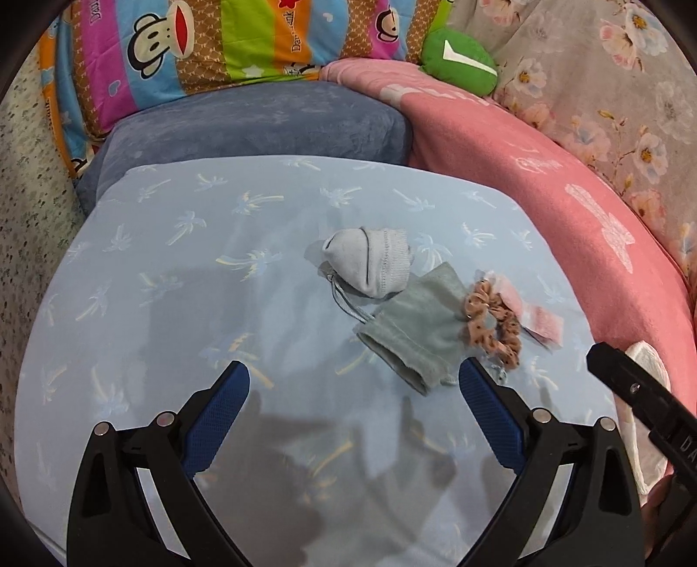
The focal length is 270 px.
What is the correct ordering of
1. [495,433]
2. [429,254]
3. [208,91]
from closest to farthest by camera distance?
[495,433] → [429,254] → [208,91]

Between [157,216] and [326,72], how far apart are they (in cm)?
78.6

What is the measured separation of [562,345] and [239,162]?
44.9 cm

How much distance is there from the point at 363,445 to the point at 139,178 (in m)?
0.429

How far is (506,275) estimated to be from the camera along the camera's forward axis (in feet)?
0.854

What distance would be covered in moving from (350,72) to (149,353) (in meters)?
0.882

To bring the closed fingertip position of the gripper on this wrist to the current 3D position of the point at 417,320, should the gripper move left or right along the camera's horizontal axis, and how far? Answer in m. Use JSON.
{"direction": "right", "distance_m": 0.048}

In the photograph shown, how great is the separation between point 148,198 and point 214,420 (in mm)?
315

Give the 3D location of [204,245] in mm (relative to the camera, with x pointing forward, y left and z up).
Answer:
(219, 139, 37)

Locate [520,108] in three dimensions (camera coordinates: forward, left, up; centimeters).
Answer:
(77.6, -69.5, 73.8)

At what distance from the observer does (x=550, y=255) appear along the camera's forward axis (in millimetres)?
310

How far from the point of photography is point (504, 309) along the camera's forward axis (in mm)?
212

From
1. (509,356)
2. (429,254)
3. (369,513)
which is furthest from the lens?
(429,254)

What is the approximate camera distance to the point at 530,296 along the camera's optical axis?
0.822 feet

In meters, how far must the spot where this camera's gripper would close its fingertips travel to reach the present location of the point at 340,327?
0.064

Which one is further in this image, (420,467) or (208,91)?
(208,91)

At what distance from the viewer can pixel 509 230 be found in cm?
31.8

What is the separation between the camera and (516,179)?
1.306 ft

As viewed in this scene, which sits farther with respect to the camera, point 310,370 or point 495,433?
point 310,370

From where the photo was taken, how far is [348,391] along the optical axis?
16.7 centimetres

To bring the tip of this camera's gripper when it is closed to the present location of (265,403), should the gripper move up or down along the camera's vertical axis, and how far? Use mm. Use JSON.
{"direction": "down", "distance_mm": 41}

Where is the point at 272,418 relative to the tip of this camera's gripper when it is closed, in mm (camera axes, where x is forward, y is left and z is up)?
(17, 51, -49)

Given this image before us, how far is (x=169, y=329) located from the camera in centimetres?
16.6

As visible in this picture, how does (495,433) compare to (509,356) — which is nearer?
(495,433)

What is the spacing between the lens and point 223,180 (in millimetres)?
280

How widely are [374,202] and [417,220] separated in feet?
0.171

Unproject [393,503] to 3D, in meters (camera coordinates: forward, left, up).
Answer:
(0.125, -0.024, -0.136)
